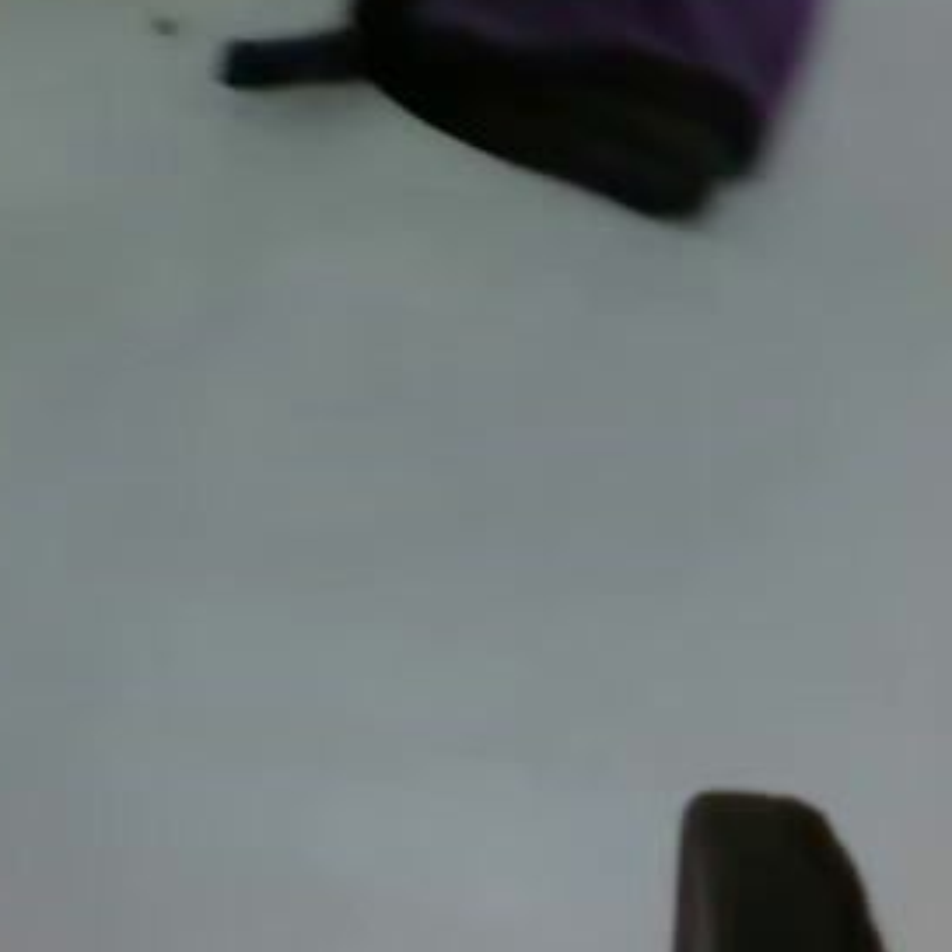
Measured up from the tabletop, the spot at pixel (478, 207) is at zero millimetres.
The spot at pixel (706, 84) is twenty-three millimetres above the tabletop.
